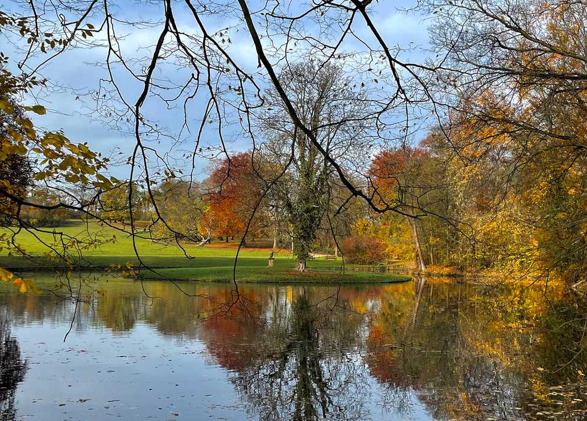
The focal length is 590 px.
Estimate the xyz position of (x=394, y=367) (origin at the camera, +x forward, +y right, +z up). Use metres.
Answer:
(11.93, 2.02, -3.15)

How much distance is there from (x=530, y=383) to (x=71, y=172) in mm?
9332

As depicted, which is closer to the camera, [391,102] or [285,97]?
[285,97]

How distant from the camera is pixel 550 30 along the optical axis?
44.0 ft

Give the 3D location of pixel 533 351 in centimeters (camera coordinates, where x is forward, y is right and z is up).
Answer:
(1395, 558, -329)

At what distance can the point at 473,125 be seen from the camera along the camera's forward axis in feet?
34.3

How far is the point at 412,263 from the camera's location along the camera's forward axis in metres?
45.0

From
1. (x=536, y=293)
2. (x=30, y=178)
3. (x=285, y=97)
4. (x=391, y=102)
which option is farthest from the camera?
(x=536, y=293)

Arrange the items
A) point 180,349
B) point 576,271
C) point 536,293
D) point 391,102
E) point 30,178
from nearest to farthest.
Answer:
point 391,102
point 30,178
point 180,349
point 576,271
point 536,293

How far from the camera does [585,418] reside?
844 cm

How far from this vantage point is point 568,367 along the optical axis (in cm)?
1205

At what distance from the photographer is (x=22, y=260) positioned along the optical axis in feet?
106

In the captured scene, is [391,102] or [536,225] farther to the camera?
[536,225]

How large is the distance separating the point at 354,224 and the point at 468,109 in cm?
526

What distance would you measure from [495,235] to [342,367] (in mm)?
12007

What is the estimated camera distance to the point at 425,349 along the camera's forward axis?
13.9 m

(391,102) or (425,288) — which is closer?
(391,102)

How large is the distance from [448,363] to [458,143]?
4.55 m

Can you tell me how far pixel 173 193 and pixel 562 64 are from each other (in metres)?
11.8

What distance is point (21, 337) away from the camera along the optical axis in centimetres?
1489

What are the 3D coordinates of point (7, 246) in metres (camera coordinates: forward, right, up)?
(7.34, -3.60, -0.46)

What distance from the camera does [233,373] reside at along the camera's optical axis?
11.3 meters

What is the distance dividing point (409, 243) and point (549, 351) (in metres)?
30.9
